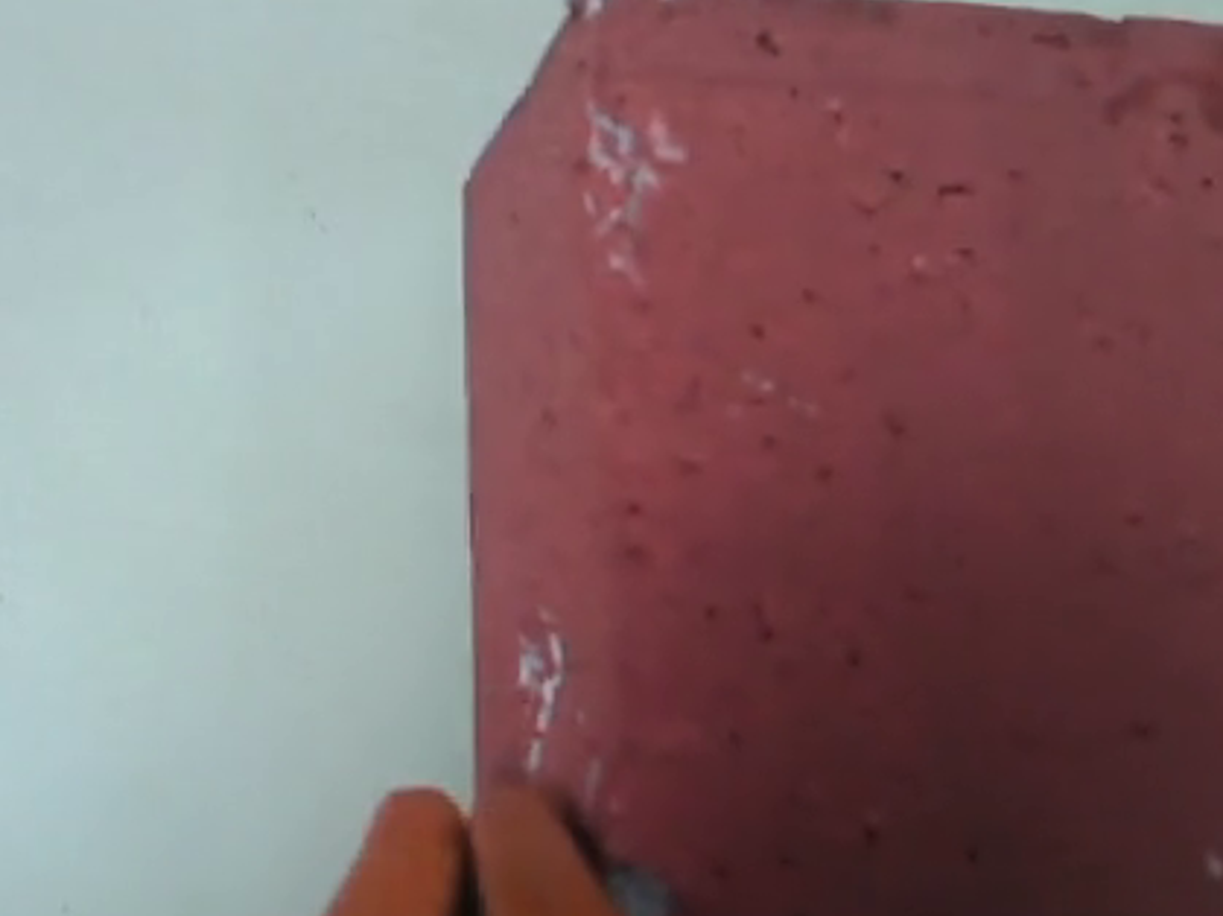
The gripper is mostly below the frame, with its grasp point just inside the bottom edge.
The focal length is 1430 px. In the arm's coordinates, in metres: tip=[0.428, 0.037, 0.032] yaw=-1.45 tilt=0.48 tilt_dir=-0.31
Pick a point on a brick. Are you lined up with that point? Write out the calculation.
Brick: pixel (923, 619)
Where the gripper would land: (376, 828)
Offset right in the picture: about 0.033 m
Offset up in the picture: about 0.023 m
Picture right, in the arm's axes = (cos(yaw), sin(yaw)) = (cos(-1.45), sin(-1.45)) = (0.121, -0.993)
Picture up, in the arm's axes = (-sin(yaw), cos(yaw)) = (0.993, 0.121)
Move = offset right * picture right + offset up * picture up = 0.033 * (0.121, -0.993) + 0.023 * (0.993, 0.121) = (0.027, -0.030) m
New position = tip + move = (0.428, 0.037) + (0.027, -0.030) = (0.455, 0.007) m
Length of the move = sqrt(0.027^2 + (-0.030)^2) = 0.040 m
Lined up (within 0.02 m)? 0.040 >= 0.02, so no
